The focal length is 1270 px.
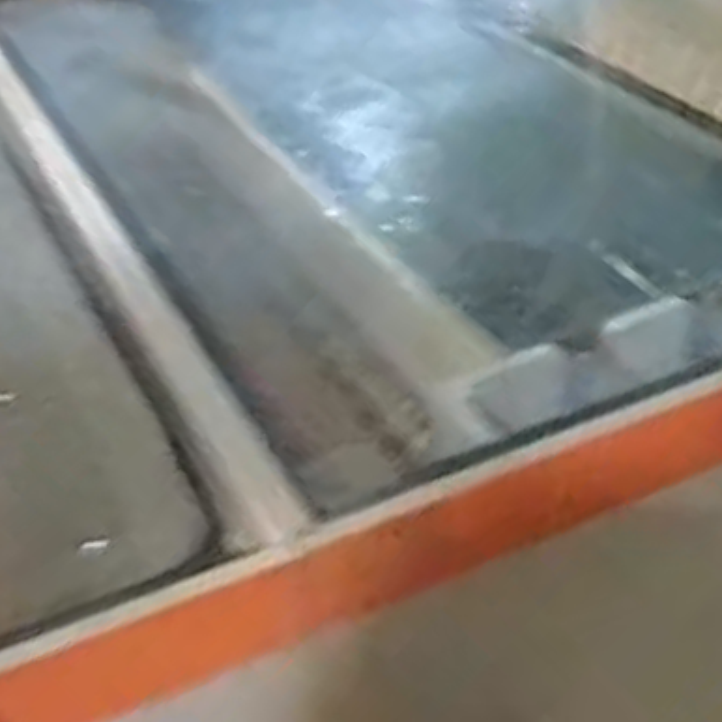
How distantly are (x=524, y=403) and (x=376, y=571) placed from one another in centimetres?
18.2

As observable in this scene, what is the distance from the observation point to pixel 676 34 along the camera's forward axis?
138.2 cm

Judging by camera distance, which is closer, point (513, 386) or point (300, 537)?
point (300, 537)

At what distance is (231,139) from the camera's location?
112.1cm

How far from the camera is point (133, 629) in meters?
0.56

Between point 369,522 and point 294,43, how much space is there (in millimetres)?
782

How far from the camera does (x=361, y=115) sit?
0.98 metres

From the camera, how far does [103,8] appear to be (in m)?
1.27

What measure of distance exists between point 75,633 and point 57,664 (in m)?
0.01

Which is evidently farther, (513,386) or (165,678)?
(513,386)

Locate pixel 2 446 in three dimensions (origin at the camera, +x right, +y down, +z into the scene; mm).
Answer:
(-189, 44, 671)

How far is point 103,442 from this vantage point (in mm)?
664

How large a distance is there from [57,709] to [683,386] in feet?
1.11

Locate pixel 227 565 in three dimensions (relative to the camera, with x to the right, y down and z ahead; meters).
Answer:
(-0.060, 0.090, 0.576)

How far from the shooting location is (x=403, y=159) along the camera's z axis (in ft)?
2.95

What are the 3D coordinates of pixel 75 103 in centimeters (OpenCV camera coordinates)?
(-25.8, -23.2, 111.9)

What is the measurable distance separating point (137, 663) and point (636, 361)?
35.0cm

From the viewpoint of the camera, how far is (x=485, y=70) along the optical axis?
3.441ft

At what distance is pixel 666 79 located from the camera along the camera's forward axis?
1331 mm
